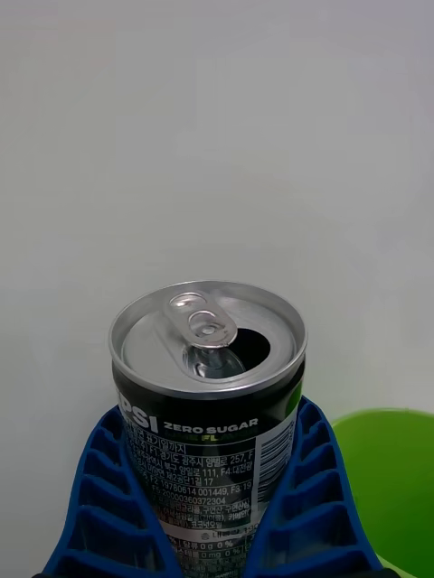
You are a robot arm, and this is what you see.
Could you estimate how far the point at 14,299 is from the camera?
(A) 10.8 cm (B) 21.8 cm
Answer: B
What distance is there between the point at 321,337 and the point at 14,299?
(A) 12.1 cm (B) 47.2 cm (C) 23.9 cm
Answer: C
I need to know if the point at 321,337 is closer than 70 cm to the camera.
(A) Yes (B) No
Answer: A
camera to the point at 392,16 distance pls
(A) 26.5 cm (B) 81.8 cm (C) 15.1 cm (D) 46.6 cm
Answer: A
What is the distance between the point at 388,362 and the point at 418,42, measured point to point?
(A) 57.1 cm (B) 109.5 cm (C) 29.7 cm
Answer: C
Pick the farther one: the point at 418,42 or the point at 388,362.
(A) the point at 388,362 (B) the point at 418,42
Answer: A
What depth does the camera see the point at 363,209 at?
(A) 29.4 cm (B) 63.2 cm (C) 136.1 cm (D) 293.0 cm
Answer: A
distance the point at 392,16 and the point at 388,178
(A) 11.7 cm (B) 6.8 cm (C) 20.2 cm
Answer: A
